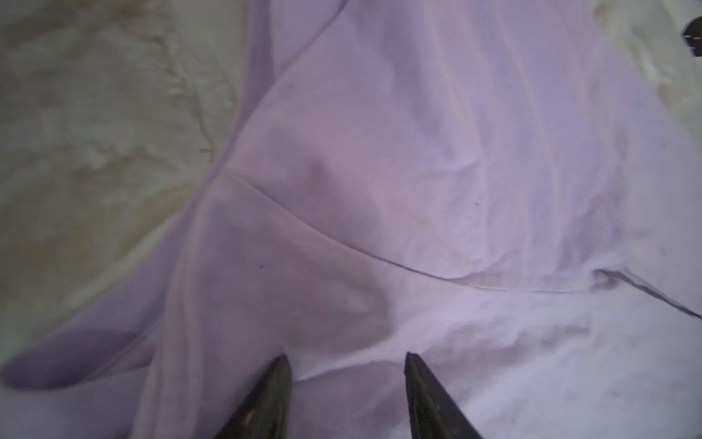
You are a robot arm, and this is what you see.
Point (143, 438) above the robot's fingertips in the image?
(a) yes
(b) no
b
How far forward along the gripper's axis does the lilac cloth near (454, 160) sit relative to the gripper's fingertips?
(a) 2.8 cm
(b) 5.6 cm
b
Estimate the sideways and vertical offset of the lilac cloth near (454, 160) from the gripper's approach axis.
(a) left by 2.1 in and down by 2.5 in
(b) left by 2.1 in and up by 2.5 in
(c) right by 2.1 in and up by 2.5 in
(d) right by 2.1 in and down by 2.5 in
c
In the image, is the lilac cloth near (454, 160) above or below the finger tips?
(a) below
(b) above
b
